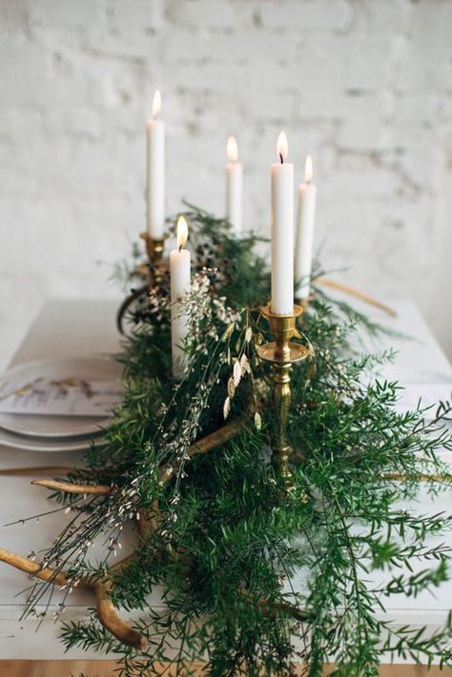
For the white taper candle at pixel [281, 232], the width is 0.9 in.
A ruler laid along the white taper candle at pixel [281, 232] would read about 7.6 in.
